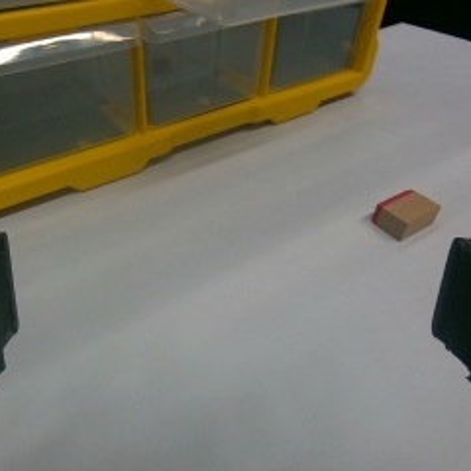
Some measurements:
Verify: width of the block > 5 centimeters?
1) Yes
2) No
2
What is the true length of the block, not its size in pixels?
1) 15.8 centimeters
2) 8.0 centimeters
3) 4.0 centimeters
3
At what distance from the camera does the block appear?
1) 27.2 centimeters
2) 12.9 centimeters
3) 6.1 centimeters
1
